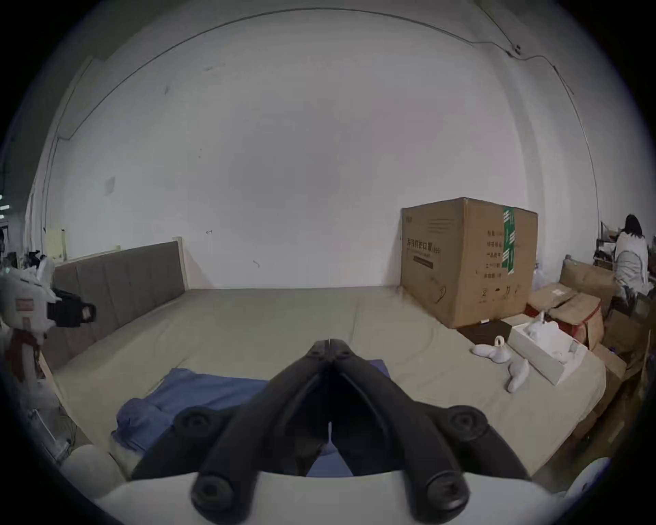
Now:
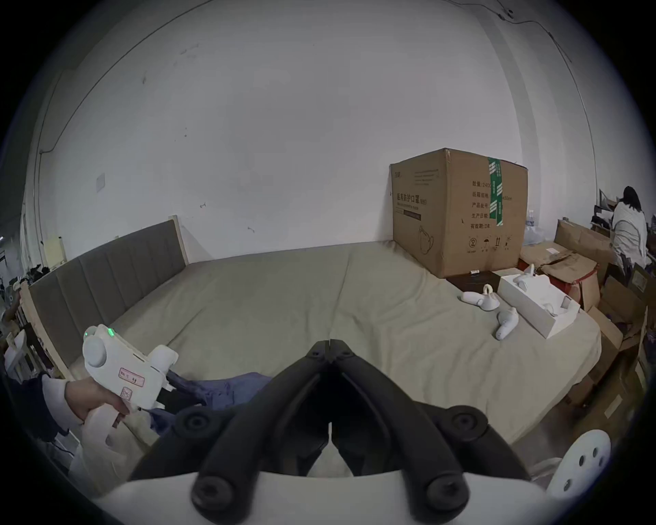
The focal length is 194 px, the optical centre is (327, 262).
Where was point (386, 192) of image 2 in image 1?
[396, 236]
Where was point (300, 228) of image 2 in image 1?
[307, 268]
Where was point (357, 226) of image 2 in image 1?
[365, 269]
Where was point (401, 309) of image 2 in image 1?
[414, 364]
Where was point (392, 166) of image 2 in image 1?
[403, 210]
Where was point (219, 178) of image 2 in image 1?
[229, 206]
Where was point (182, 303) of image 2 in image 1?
[179, 333]
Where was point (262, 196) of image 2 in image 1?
[271, 230]
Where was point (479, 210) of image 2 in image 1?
[492, 260]
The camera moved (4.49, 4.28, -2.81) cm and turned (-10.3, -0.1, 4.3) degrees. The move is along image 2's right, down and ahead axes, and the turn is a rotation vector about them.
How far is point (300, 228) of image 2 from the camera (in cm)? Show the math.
Same point in image 1: (307, 268)
Lens distortion: small
Corrected for the turn = (307, 268) rotated by (10.3, 0.1, -4.3) degrees = (306, 234)
Disparity in x = 306 - 300 = 6 px, too small to triangulate
Estimated depth ≈ 121.6 cm
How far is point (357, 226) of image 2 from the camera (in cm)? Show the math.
Same point in image 1: (365, 269)
Lens distortion: small
Corrected for the turn = (365, 269) rotated by (10.3, 0.1, -4.3) degrees = (365, 231)
Disparity in x = 365 - 357 = 8 px, too small to triangulate
Estimated depth ≈ 122.2 cm
